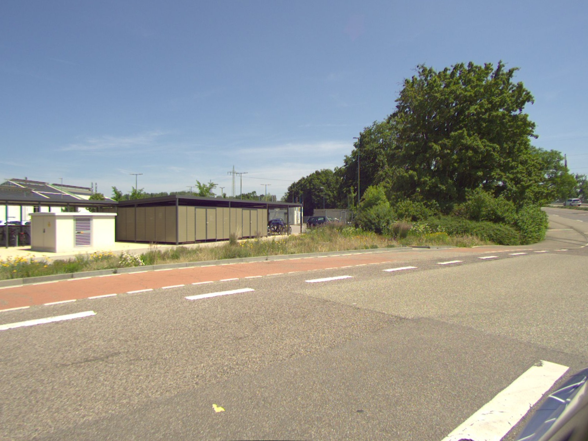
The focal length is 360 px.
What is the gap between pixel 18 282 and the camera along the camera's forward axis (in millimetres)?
7743

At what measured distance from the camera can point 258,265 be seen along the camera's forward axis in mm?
10771

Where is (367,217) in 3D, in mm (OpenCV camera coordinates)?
(5332, -241, 27294)

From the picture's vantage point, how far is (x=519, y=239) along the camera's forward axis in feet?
82.5

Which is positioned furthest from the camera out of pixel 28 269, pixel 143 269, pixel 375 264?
pixel 375 264

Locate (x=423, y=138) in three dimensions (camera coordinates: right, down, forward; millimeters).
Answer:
(10179, -6232, 29657)

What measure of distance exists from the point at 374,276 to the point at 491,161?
73.4ft

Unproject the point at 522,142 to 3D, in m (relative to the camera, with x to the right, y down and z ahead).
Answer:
(19.01, -6.34, 31.95)

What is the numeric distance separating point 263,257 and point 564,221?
5754 cm

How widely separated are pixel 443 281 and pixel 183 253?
877 centimetres

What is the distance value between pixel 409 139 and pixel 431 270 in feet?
90.8

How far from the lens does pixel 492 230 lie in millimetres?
24521

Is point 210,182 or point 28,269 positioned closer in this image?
point 28,269

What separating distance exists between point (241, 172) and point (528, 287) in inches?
2043

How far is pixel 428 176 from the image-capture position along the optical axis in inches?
1105

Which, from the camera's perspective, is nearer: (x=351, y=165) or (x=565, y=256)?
(x=565, y=256)

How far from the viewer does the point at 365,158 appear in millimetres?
53934

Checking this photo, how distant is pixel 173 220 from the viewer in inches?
826

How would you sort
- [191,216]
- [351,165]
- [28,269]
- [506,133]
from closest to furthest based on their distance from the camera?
[28,269] < [191,216] < [506,133] < [351,165]

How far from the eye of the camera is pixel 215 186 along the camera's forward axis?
46614mm

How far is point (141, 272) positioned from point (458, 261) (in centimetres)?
1007

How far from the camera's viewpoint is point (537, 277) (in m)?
9.94
